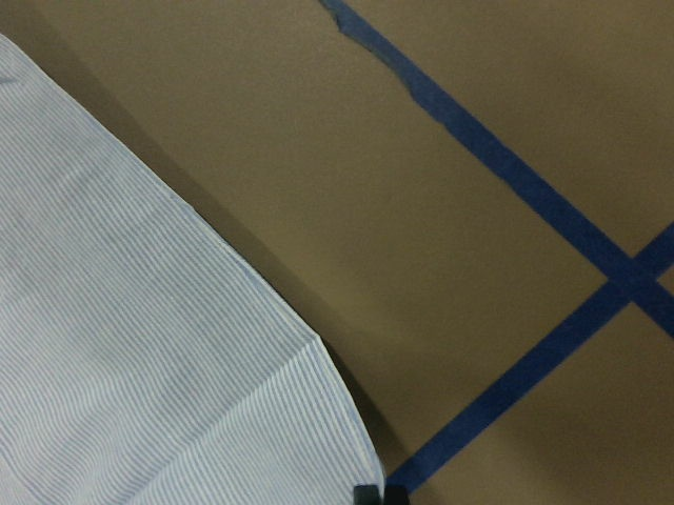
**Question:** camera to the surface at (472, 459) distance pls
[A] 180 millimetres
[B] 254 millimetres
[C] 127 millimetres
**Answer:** [A] 180 millimetres

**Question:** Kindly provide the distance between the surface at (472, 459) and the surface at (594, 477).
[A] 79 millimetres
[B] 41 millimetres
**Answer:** [B] 41 millimetres

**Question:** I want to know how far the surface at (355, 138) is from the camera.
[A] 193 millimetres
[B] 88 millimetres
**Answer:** [A] 193 millimetres

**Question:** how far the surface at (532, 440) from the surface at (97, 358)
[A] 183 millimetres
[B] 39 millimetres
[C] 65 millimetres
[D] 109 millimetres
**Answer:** [A] 183 millimetres

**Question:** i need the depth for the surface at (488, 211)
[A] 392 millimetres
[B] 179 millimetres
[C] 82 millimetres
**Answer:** [B] 179 millimetres

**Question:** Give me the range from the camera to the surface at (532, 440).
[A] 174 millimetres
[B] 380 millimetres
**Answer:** [A] 174 millimetres

